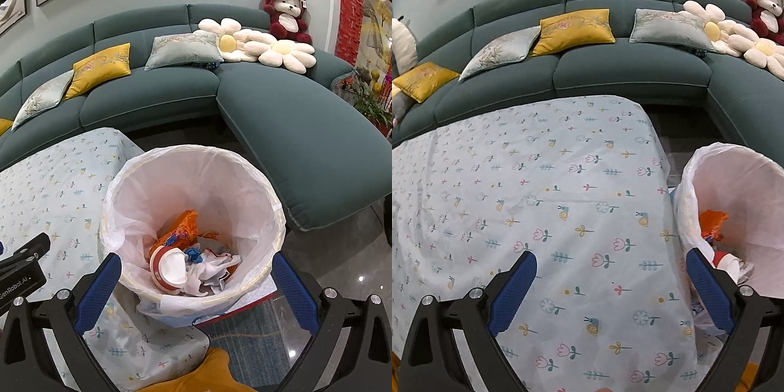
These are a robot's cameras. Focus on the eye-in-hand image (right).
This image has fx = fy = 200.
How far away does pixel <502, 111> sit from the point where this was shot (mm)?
425
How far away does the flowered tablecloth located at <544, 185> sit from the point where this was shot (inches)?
11
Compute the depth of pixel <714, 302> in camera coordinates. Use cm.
7
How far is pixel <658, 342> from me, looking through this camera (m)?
0.15
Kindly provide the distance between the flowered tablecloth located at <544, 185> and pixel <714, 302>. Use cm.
25
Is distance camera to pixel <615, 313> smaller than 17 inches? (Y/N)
Y
